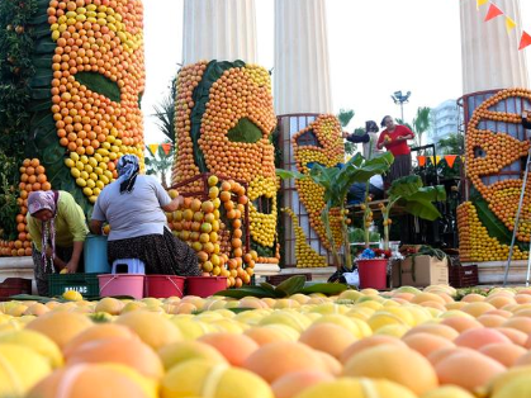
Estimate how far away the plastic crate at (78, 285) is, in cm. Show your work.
Edges: (47, 283), (99, 286)
Actual size ≈ 36.1 cm
Size in pixels = √((99 - 47)² + (286 - 283)²) = 52 px
Focal length ≈ 750 px
Distance = focal length × actual size / size in pixels = 750 × 36.1 / 52 = 520.7 cm
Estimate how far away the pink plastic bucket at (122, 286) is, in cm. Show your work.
Edges: (98, 285), (144, 287)
Actual size ≈ 30.1 cm
Size in pixels = √((144 - 98)² + (287 - 285)²) = 46 px
Distance = focal length × actual size / size in pixels = 750 × 30.1 / 46 = 490.8 cm
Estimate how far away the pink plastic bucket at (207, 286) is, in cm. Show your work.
Edges: (185, 287), (228, 286)
Actual size ≈ 31.2 cm
Size in pixels = √((228 - 185)² + (287 - 286)²) = 43 px
Distance = focal length × actual size / size in pixels = 750 × 31.2 / 43 = 544.2 cm
